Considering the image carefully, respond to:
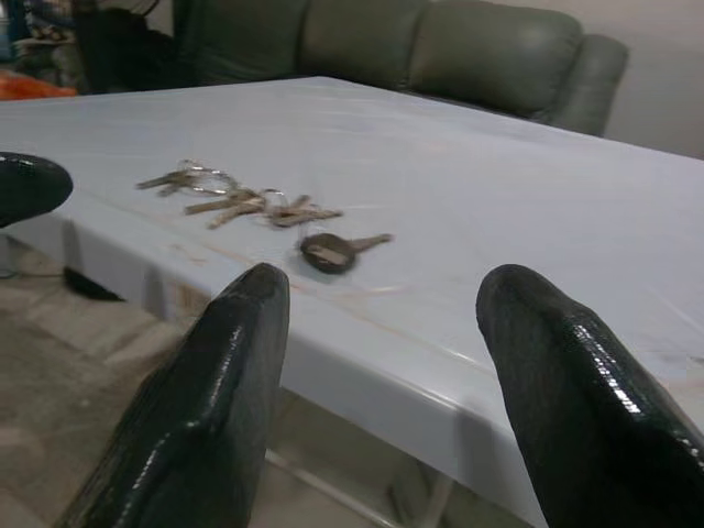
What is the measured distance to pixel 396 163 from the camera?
0.478 m

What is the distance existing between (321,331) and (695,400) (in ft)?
0.570

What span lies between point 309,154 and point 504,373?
0.396m

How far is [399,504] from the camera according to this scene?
0.902 meters

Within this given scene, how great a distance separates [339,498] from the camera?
0.888m

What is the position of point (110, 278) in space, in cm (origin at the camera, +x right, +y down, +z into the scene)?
(-14.1, 1.1, 26.5)

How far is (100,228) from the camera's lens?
0.901 ft

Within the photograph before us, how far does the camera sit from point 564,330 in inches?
2.78

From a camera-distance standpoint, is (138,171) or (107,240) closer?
(107,240)

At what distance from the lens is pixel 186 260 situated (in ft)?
0.842

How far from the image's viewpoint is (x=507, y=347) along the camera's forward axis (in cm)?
9.0

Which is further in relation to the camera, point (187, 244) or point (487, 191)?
point (487, 191)

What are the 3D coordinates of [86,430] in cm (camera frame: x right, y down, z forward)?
(-56.8, 36.8, 96.8)

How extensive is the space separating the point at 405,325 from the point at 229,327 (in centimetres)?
16.6

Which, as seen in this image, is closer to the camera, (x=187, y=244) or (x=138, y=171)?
(x=187, y=244)

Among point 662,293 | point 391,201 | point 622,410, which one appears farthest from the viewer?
point 391,201

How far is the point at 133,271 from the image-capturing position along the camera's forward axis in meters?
0.255

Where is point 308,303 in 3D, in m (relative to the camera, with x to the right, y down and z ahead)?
(-0.021, 0.022, 0.234)

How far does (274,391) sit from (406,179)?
1.212 feet

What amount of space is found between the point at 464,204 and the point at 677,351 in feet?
0.659

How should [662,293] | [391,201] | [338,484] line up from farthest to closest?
[338,484], [391,201], [662,293]

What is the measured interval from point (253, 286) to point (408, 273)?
0.195 meters

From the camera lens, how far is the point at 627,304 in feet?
0.909
